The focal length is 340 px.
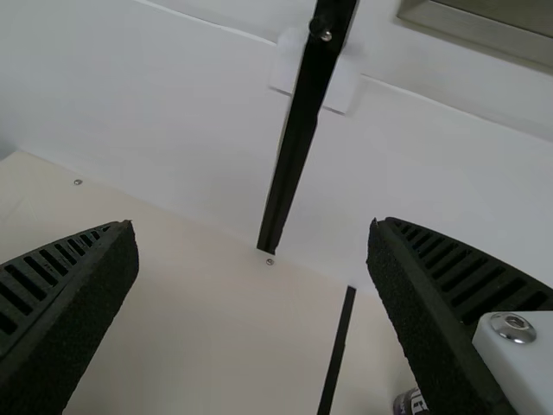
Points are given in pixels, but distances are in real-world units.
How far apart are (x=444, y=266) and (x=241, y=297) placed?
556 millimetres

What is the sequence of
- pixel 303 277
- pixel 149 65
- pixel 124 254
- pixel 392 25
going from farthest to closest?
pixel 303 277 → pixel 149 65 → pixel 392 25 → pixel 124 254

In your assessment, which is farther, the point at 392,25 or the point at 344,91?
the point at 344,91

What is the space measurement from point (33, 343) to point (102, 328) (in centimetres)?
2.8

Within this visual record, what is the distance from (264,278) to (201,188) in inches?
8.11

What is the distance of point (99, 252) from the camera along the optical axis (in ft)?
0.30

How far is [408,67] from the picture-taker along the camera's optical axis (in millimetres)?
357

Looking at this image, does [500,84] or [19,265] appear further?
[500,84]

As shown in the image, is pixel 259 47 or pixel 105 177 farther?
pixel 105 177

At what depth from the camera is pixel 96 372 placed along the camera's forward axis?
1.622 feet

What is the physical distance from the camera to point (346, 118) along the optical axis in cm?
41.6

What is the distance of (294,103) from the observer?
421 millimetres

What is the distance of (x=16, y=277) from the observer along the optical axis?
0.267ft

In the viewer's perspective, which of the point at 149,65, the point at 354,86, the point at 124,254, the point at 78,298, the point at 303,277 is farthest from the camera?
the point at 303,277

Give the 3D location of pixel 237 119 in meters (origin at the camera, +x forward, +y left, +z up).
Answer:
(0.476, 0.056, 0.123)

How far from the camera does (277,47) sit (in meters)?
0.38

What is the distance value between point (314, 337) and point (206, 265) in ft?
0.77

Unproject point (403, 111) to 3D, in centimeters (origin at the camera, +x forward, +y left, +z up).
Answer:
(38.4, -14.3, 10.9)

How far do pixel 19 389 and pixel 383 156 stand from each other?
0.43 m

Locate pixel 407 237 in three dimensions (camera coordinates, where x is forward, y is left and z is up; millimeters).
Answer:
(100, -39, -9)

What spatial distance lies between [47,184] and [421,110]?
0.71m

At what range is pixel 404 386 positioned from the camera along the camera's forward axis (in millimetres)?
561

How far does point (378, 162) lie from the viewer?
17.55 inches
